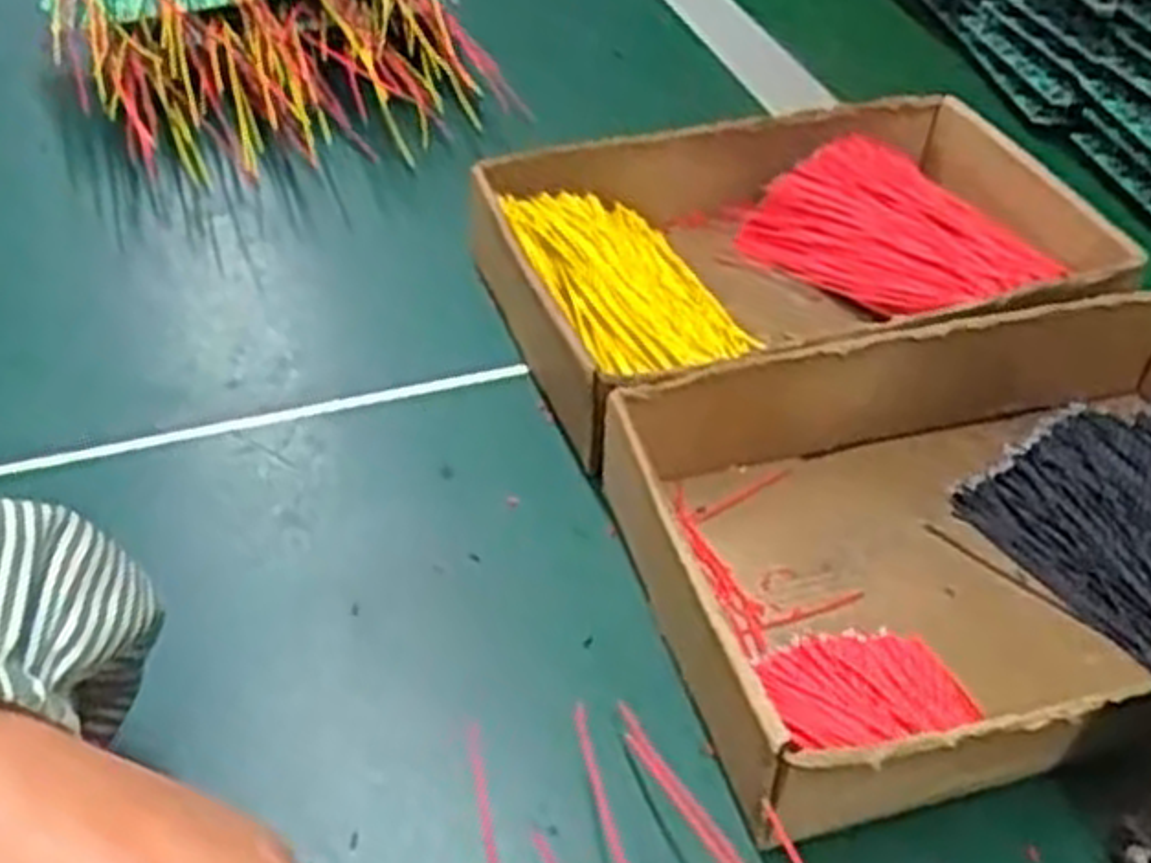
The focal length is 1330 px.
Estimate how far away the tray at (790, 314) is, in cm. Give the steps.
Opposite edges: (511, 340), (1035, 158)
Physical span ≈ 22.1 cm
Span in pixels = sqrt((1035 - 511)^2 + (340 - 158)^2) = 555 px
Distance = focal length * physical span / span in pixels = 1330 * 22.1 / 555 = 53.0 cm
